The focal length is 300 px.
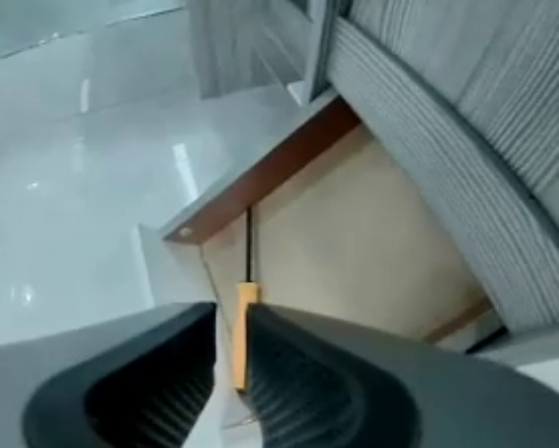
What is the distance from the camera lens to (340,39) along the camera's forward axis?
6.86 inches

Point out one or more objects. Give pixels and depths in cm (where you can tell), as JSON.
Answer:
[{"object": "shaft", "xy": [251, 249], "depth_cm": 29.6}, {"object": "orange handle", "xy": [243, 333]}, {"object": "drawer", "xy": [374, 235], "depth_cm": 24.0}]

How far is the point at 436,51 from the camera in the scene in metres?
0.122

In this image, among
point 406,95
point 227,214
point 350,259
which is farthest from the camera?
point 227,214

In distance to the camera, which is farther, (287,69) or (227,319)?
(287,69)

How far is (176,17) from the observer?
69.1cm

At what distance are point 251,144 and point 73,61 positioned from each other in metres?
0.587

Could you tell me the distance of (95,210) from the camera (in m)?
0.708

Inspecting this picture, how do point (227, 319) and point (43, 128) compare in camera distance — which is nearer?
point (227, 319)

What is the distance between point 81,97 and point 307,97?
903 mm

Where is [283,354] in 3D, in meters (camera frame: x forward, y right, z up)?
(0.098, 0.002, -0.042)

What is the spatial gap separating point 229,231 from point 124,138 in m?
0.697

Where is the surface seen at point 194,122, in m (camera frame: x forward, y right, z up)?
(0.860, -0.257, 0.307)

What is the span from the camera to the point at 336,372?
76mm

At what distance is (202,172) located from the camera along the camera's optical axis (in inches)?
31.00

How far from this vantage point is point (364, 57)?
163mm

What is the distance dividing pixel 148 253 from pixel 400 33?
0.838 feet

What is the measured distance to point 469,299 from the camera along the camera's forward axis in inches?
7.75
